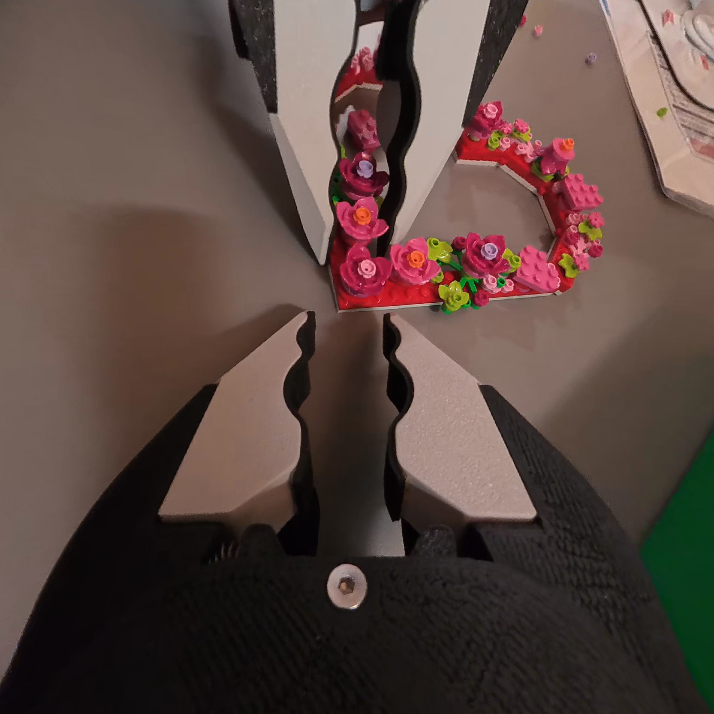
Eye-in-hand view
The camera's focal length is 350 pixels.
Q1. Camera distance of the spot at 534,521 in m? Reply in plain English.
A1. 0.064 metres, roughly.

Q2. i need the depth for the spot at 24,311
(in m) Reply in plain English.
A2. Estimated at 0.127 metres.

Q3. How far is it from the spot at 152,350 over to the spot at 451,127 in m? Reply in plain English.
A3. Around 0.145 metres.

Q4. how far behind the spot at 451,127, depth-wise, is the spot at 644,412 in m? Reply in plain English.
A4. Just about 0.067 metres.

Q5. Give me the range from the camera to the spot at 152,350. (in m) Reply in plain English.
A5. It's about 0.136 metres away.

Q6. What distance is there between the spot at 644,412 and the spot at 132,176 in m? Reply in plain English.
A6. Straight line: 0.289 metres.

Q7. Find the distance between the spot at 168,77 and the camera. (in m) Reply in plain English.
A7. It's about 0.174 metres away.

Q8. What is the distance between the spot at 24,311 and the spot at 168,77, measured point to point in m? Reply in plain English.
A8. Approximately 0.140 metres.

